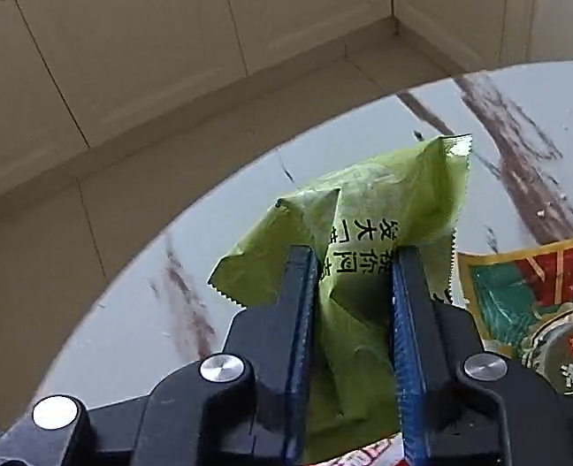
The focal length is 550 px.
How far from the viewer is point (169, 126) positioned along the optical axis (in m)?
1.31

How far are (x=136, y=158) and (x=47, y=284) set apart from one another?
0.39 m

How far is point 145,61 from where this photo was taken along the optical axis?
1.15 metres

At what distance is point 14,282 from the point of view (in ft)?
3.77

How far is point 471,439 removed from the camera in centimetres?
7.4

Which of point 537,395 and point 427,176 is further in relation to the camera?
point 427,176

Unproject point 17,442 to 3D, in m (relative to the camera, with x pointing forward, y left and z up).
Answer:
(0.069, 0.039, -0.032)

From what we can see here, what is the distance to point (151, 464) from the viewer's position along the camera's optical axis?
2.66 inches

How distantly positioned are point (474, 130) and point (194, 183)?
3.386ft

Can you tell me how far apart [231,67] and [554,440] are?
128.6 centimetres

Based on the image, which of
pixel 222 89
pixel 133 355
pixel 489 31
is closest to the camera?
pixel 133 355

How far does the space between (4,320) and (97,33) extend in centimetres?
65.7

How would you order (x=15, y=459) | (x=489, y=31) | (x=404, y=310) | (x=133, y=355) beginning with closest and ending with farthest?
(x=15, y=459) < (x=404, y=310) < (x=133, y=355) < (x=489, y=31)

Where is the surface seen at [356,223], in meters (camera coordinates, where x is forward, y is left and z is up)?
(0.119, -0.015, 0.002)

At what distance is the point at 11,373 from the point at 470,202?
3.509ft

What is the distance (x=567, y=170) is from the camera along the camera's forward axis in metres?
0.24

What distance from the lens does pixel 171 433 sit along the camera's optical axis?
7.3cm

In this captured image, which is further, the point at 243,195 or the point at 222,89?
the point at 222,89

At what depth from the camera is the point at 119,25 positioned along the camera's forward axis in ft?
3.44

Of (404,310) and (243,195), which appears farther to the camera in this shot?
(243,195)

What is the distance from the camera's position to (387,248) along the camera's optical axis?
4.63 inches

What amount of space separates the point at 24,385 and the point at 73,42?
711 mm

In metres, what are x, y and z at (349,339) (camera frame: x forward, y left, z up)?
(0.114, -0.013, -0.023)
